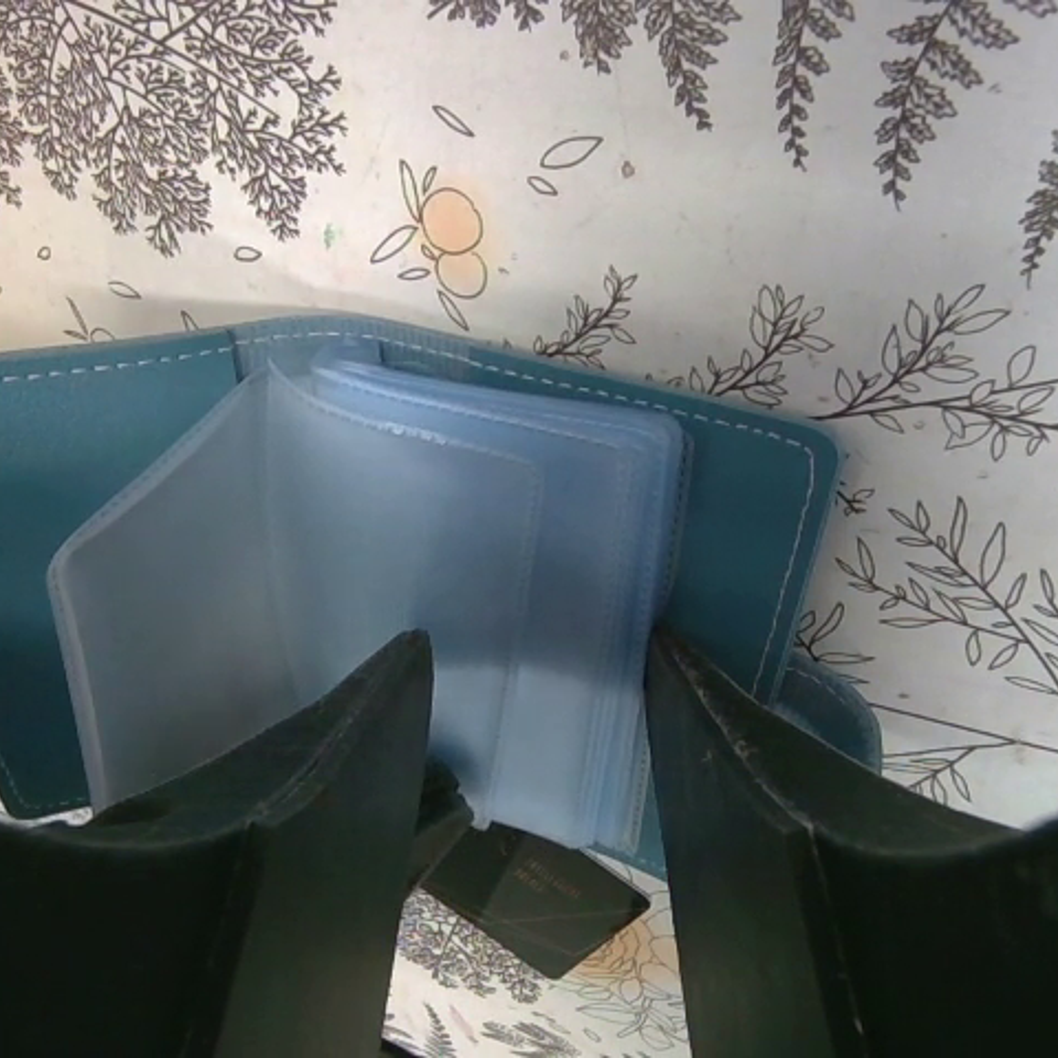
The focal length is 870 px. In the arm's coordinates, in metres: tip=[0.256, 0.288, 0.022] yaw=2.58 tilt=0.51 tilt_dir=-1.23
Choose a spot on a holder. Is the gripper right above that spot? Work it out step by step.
Holder: at (435, 530)
Going straight down, the gripper lands at: (536, 652)
Error right in the image ≈ -0.016 m
Error up in the image ≈ 0.023 m
Image right, in the arm's axes = (cos(yaw), sin(yaw)) = (cos(2.58), sin(2.58)) = (-0.846, 0.533)
Image up, in the arm's axes = (-sin(yaw), cos(yaw)) = (-0.533, -0.846)
Move = error right × image right + error up × image up = -0.016 × (-0.846, 0.533) + 0.023 × (-0.533, -0.846) = (0.001, -0.028) m
Goal = tip + move = (0.256, 0.288) + (0.001, -0.028) = (0.257, 0.260) m
Length of the move = √(0.001² + (-0.028)²) = 0.028 m
Lined up (within 0.02 m)? 0.028 ≥ 0.02, so no
